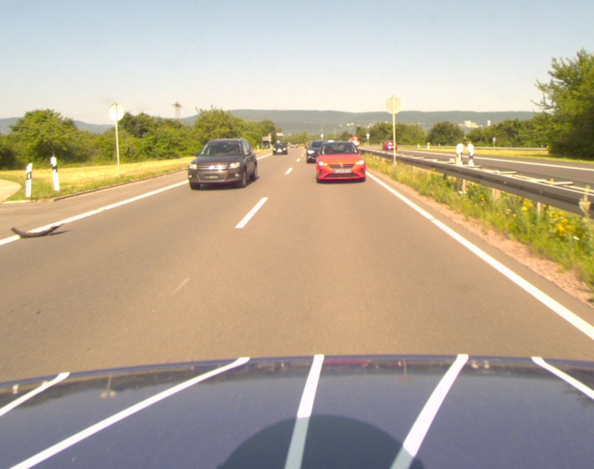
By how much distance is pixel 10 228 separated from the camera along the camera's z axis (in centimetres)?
955

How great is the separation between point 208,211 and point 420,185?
246 inches

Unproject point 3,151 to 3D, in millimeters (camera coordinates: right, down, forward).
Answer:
(-32353, -9349, 48055)

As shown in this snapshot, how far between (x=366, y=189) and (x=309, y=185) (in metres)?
2.68

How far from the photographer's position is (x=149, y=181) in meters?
19.1

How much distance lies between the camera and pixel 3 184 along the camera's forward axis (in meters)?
23.3

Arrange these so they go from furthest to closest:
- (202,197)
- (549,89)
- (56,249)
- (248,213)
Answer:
(549,89) → (202,197) → (248,213) → (56,249)

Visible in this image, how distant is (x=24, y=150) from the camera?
5385cm

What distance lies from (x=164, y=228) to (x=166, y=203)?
3380 mm

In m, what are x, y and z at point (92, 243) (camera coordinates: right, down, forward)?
(-3.49, 0.10, 7.70)

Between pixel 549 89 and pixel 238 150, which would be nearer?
pixel 238 150

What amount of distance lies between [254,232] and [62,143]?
6058cm

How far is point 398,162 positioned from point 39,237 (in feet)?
45.3

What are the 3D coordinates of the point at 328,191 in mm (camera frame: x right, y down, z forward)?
(1010, -1394, 13376)

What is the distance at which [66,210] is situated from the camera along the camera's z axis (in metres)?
11.8

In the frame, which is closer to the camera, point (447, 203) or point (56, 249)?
point (56, 249)

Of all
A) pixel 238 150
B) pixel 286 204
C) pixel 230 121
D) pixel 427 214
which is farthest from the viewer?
pixel 230 121

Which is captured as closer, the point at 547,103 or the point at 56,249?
the point at 56,249

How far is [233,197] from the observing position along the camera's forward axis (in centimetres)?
1280

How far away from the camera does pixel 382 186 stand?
14.1m

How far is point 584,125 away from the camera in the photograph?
29293mm

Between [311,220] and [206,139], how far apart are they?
214 ft

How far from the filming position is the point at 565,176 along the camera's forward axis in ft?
57.1
